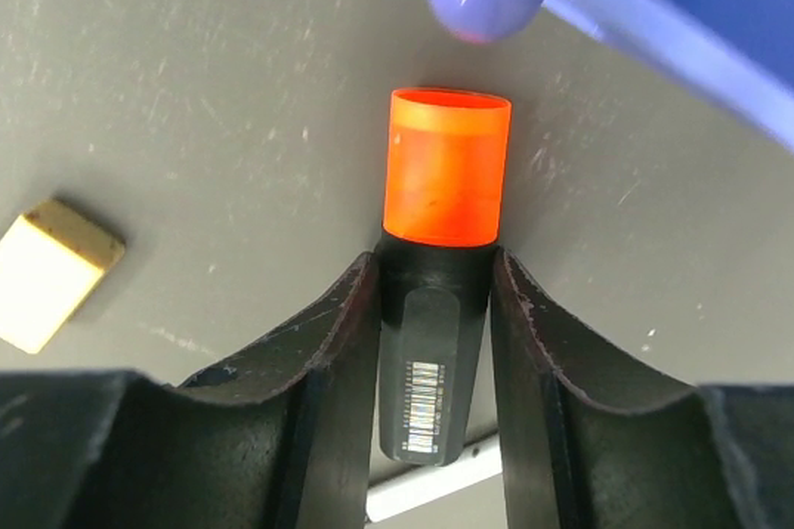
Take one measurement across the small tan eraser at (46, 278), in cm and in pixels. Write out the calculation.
Physical size ≈ 2.2 cm
Edge pixels: (1, 241), (79, 306)
Apparent size = √((79 - 1)² + (306 - 241)²) = 102 px
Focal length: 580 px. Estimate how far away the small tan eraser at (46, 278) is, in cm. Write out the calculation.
Distance = focal length × physical size / apparent size = 580 × 2.2 / 102 = 12.5 cm
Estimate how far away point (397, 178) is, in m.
0.13
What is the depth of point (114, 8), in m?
0.12
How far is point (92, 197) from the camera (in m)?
0.14
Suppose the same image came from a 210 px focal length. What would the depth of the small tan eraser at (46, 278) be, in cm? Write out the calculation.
Distance = focal length × physical size / apparent size = 210 × 2.2 / 102 = 4.5 cm
